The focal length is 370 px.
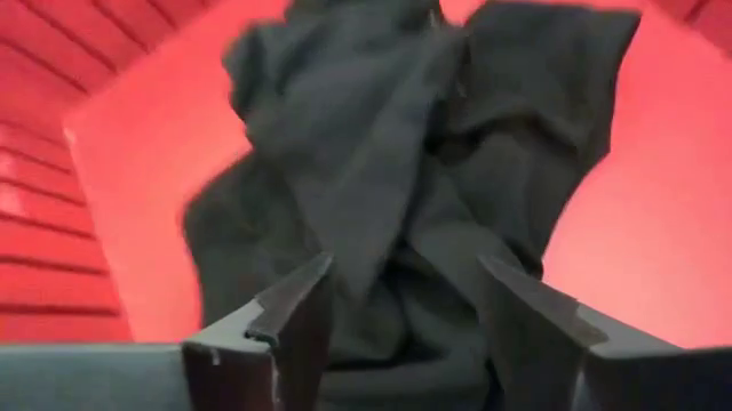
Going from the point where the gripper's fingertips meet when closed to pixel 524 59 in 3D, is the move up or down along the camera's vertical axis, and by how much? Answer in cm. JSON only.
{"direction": "up", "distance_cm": 10.9}

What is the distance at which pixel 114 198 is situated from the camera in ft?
0.92

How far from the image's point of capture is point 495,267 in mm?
94

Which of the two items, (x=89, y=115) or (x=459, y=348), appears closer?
(x=459, y=348)

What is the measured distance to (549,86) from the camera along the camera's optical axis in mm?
221

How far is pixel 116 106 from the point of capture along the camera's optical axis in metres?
0.31

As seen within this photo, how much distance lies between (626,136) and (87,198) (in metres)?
0.39

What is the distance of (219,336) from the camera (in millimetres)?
60

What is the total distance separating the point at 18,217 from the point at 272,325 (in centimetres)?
24.9

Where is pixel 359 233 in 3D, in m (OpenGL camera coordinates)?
(-0.003, -0.011, -0.163)

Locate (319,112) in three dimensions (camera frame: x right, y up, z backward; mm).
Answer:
(-21, 42, -163)

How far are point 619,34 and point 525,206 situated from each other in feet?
0.39

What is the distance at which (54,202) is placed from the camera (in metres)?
0.25

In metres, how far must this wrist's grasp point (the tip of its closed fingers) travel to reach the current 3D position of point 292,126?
0.09

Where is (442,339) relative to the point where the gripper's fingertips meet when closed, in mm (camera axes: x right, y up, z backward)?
(25, -43, -61)

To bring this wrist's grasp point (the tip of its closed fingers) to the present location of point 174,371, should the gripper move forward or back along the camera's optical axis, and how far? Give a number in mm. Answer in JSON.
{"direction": "back", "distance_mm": 74}

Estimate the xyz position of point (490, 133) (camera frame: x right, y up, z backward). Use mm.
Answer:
(72, 44, -216)

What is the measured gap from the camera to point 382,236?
0.16m

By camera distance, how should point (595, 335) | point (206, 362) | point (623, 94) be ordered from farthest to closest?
point (623, 94), point (595, 335), point (206, 362)

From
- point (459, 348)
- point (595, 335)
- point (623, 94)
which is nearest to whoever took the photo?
point (595, 335)

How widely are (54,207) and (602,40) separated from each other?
1.208 ft

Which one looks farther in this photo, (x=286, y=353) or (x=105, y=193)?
(x=105, y=193)

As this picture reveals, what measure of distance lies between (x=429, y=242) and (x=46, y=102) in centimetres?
32.6

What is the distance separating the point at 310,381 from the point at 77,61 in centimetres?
34.2

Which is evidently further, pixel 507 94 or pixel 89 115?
pixel 89 115

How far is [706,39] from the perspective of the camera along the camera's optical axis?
23.9 centimetres

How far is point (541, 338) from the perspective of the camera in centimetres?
7.2
